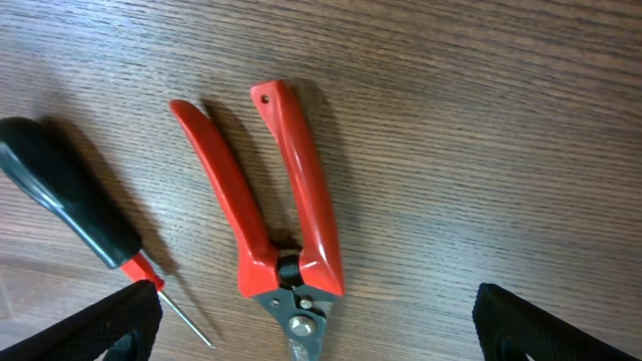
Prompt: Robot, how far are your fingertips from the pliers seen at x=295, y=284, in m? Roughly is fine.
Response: 0.06 m

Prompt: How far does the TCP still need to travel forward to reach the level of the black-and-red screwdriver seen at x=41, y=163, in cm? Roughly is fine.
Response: 5 cm

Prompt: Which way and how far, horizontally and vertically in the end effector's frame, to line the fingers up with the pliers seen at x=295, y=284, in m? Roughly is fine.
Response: left: 0.01 m, down: 0.04 m

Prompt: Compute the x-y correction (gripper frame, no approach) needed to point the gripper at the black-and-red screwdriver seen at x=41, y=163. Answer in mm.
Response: left: 114 mm, up: 22 mm

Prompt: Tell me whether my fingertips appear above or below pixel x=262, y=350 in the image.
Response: above

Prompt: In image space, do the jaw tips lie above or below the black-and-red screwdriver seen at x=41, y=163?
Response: below

